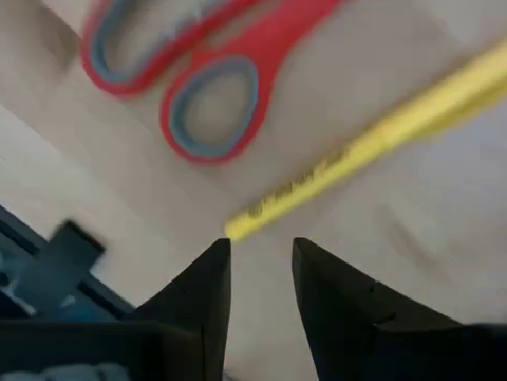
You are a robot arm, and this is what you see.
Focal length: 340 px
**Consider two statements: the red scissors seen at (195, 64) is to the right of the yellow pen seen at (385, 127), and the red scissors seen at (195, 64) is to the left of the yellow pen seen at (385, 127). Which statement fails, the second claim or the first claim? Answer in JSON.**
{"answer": "the first claim"}

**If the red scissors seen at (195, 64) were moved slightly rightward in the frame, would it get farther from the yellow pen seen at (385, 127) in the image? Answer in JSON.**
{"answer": "no"}

